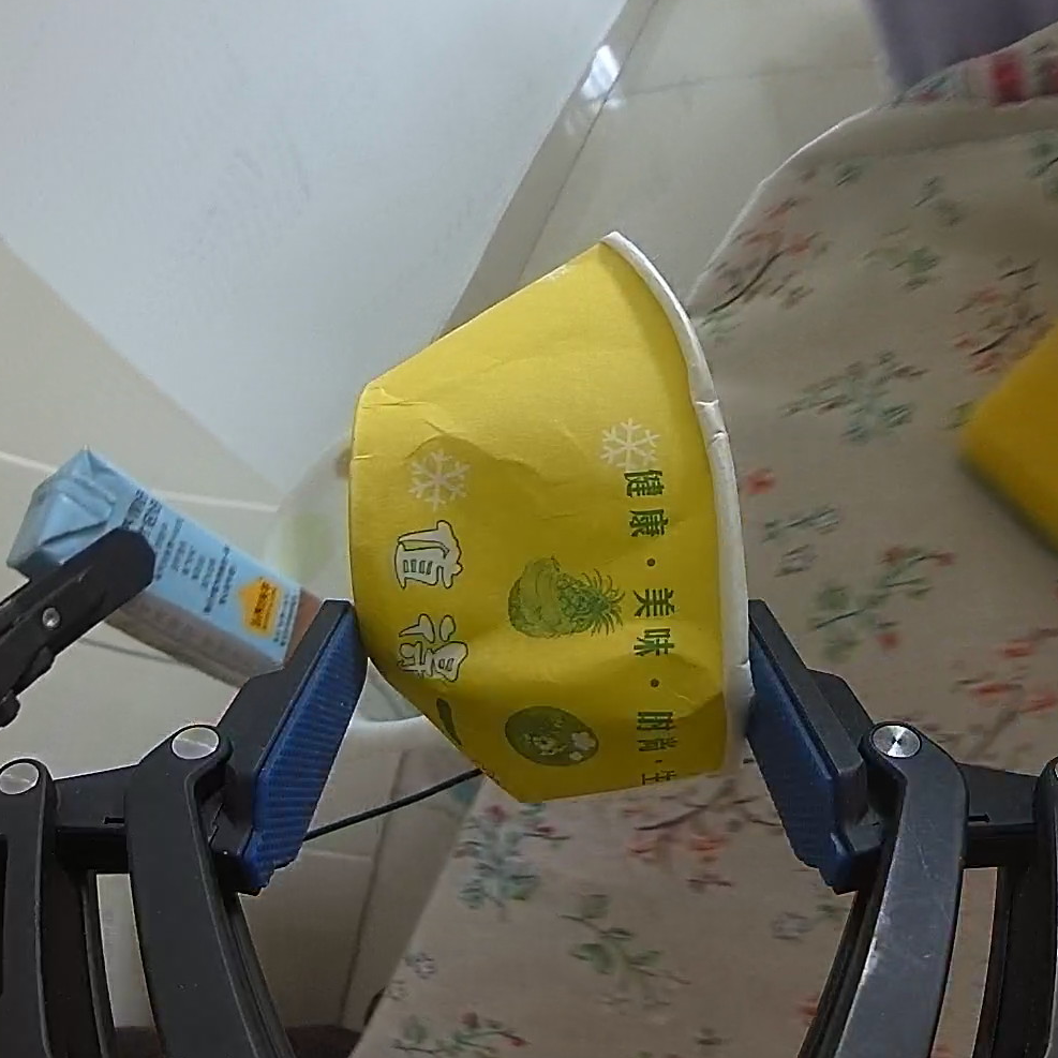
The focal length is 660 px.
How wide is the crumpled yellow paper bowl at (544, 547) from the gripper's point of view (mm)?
About 67 mm.
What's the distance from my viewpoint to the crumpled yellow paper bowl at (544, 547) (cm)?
About 10.8 cm.
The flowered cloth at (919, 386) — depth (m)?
About 0.217 m.
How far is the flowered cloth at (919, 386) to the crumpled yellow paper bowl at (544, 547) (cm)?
About 18.0 cm.
